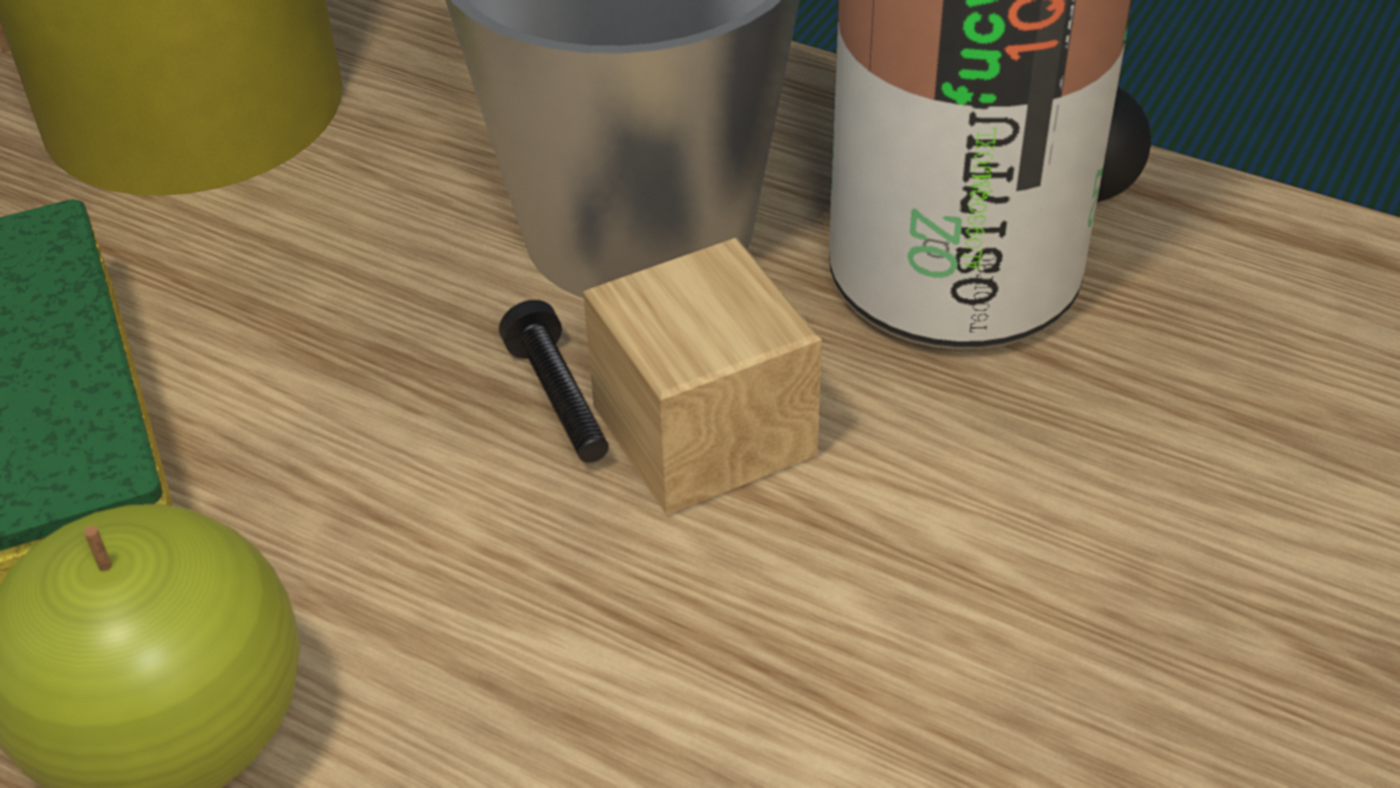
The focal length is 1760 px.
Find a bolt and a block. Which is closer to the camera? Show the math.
Bolt: pixel (538, 345), depth ~ 43.2 cm
Block: pixel (703, 373), depth ~ 38.2 cm
Comparison: 38.2 < 43.2
Closer: block
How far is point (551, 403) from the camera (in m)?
0.422
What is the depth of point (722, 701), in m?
0.370
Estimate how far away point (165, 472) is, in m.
0.420
